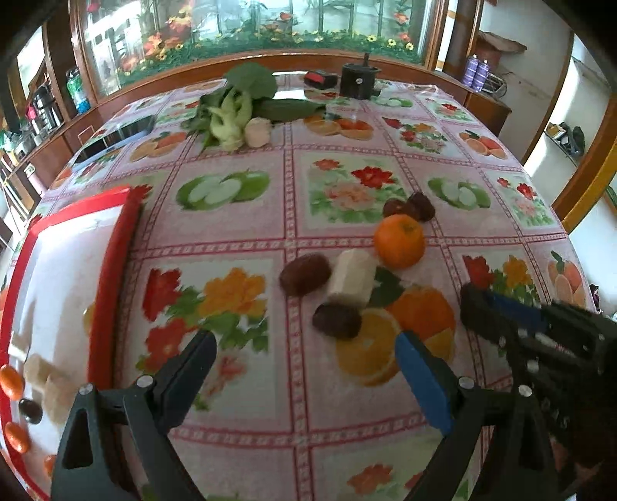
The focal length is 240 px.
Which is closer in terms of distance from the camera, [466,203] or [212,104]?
[466,203]

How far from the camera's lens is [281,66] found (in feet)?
2.60

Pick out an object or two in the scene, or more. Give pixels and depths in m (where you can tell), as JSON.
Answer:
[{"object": "garlic bulb", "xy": [257, 131], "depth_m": 0.206}, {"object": "dark tablet", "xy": [112, 135]}, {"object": "date", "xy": [336, 320], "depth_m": 0.122}, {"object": "red-rimmed white tray", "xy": [116, 247], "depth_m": 0.127}, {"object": "orange", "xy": [399, 241], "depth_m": 0.135}, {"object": "small red-black box", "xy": [320, 79], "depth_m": 0.325}]

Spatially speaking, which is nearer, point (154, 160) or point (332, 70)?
point (154, 160)

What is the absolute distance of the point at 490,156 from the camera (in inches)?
9.56

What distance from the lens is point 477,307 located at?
0.378ft

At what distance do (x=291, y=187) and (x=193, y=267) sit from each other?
0.334ft

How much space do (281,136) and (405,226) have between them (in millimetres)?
179

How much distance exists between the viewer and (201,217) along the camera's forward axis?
173 millimetres

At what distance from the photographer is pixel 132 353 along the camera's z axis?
116 millimetres

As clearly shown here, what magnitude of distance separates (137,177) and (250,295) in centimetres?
20.7

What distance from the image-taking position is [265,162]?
208 millimetres

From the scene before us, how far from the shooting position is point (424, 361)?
80 mm

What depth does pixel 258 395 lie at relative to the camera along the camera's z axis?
0.366 ft

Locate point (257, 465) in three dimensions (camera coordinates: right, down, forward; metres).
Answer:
(-0.025, 0.107, 0.090)

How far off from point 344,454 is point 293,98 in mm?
433

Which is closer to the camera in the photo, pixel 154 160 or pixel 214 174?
pixel 214 174

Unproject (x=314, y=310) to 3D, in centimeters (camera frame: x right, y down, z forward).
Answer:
(0.6, 2.7, 13.8)
